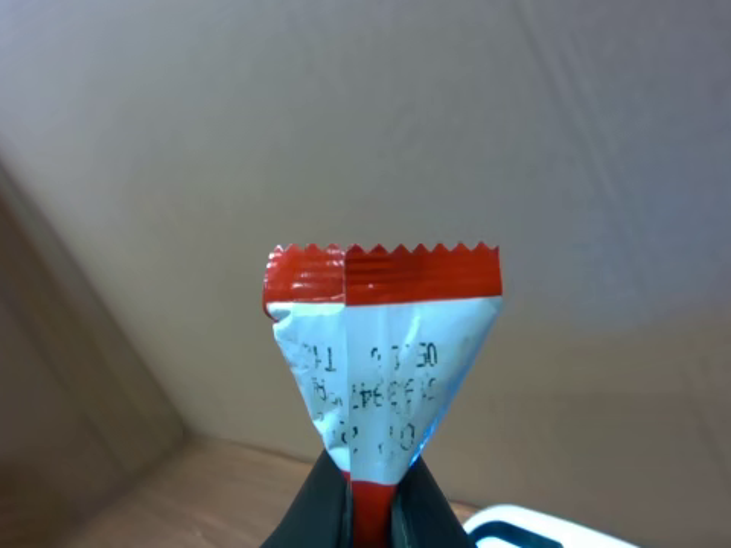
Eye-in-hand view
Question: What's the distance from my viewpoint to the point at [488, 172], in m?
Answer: 0.188 m

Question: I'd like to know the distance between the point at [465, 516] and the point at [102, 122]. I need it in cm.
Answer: 41.8 cm

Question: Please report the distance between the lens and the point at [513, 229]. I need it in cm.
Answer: 19.3 cm

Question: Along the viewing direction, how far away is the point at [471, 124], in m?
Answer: 0.182 m

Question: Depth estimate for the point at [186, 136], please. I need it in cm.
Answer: 33.0 cm

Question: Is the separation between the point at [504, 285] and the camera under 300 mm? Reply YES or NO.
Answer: YES

